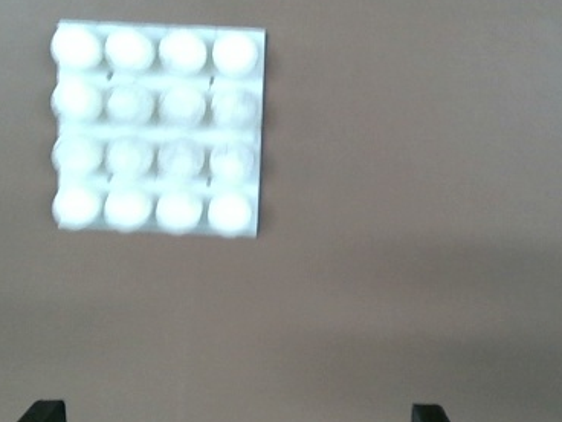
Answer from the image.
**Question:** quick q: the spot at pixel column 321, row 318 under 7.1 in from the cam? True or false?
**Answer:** False.

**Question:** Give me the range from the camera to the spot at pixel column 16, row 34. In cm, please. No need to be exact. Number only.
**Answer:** 37

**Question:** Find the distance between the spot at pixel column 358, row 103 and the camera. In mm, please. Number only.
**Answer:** 370

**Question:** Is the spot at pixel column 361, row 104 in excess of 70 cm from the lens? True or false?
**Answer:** False.

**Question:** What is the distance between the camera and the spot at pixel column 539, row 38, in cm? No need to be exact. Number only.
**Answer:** 36

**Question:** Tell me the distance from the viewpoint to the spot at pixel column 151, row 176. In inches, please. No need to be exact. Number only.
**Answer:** 15

